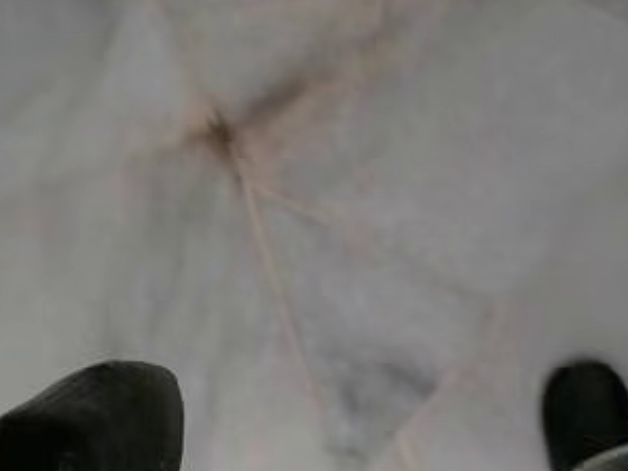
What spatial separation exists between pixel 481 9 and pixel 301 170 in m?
0.185

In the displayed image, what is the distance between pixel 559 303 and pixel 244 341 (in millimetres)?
252

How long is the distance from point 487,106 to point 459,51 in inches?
1.87

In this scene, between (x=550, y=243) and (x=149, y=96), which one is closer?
(x=550, y=243)

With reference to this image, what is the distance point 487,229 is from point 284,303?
0.171 meters

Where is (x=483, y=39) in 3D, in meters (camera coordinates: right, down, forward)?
(0.130, -0.149, 0.669)

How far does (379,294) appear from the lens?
0.676 m

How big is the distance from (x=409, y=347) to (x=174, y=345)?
0.195 metres

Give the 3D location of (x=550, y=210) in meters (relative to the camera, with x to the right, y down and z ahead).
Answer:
(0.181, -0.019, 0.648)

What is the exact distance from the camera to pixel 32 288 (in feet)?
2.499

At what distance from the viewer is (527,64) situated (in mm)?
660

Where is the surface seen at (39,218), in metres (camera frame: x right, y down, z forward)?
(-0.233, -0.012, 0.764)

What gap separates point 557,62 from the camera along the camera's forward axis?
655mm

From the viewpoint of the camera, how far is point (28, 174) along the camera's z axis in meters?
0.773

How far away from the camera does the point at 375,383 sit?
673mm

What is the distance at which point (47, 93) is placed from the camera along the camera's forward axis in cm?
77.4

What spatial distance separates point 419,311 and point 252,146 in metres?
0.188

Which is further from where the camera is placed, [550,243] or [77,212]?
[77,212]

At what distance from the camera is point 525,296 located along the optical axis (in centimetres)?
64.9

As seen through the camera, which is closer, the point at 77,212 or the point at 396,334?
the point at 396,334

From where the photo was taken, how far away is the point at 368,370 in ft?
2.214
